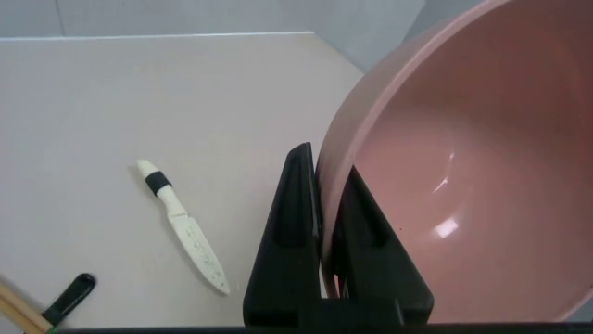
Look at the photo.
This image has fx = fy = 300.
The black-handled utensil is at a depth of 25.2 cm.
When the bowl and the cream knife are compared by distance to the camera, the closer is the bowl.
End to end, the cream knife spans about 17.6 cm.
